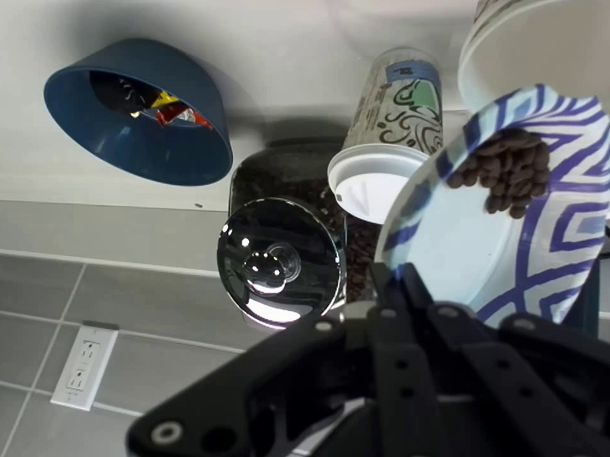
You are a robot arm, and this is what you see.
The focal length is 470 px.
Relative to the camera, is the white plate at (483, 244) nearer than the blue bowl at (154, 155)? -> yes
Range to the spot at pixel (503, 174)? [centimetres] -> Estimated at 18.5 cm.
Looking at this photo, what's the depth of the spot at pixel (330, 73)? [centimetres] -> Maybe 42.0 cm.
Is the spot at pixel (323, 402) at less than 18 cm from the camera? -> yes
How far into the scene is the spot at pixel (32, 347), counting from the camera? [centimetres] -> That's 71.0 cm.
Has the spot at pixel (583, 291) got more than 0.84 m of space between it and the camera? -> no
